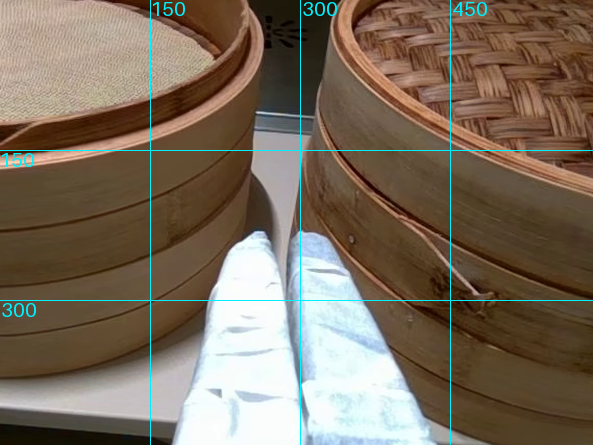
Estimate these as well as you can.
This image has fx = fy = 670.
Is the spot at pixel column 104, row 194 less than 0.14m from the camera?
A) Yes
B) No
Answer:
B
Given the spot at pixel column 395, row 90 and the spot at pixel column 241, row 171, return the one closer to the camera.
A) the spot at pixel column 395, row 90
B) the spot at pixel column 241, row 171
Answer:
A
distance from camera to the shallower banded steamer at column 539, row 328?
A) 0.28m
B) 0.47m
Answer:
A
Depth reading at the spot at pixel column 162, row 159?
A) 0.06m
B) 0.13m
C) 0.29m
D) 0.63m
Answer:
C
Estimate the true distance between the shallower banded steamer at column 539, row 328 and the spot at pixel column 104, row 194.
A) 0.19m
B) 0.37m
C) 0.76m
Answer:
A
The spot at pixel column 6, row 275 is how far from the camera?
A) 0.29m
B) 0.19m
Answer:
A
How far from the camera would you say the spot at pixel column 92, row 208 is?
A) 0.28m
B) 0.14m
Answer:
A
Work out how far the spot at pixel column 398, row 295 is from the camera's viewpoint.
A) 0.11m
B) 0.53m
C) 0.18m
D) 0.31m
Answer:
D
